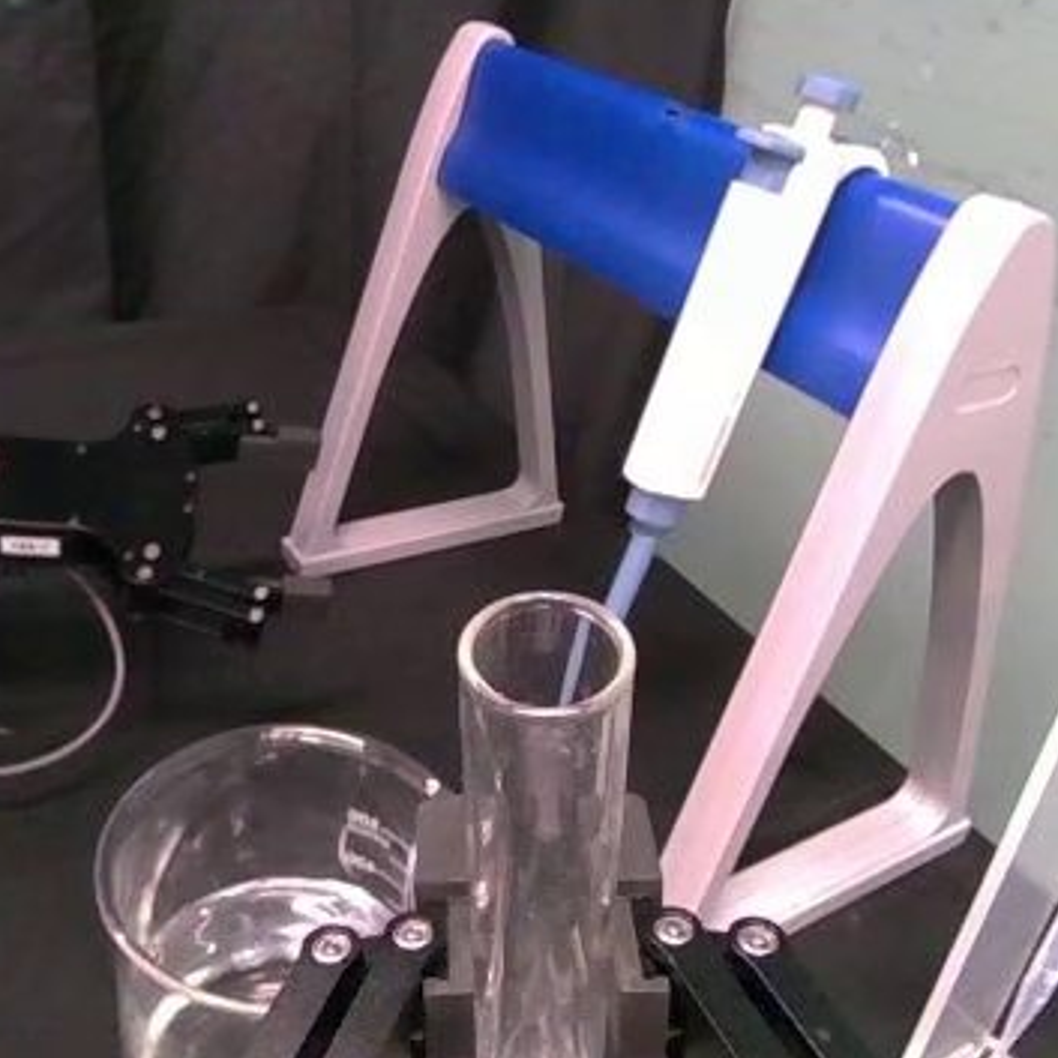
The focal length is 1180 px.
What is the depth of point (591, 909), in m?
0.131
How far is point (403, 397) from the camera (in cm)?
82.5
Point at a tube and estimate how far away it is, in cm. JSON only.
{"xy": [543, 762], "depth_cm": 11.9}
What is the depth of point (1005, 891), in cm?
33.5
